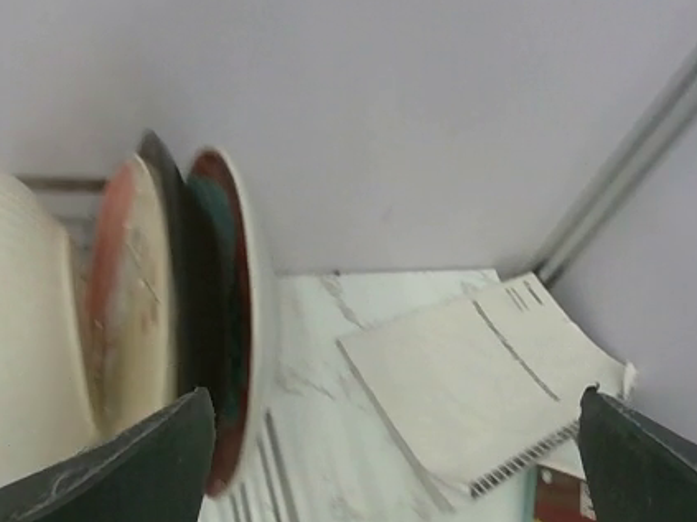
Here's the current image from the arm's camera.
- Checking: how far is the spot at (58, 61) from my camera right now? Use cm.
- I'd say 40.1 cm.
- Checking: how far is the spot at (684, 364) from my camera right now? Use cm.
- I'd say 55.4 cm.
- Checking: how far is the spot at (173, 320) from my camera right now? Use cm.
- I'd say 31.3 cm.
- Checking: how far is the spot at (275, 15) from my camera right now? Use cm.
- I'd say 41.0 cm.
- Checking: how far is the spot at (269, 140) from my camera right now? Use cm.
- I'd say 48.9 cm.
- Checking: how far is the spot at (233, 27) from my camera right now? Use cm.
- I'd say 40.9 cm.
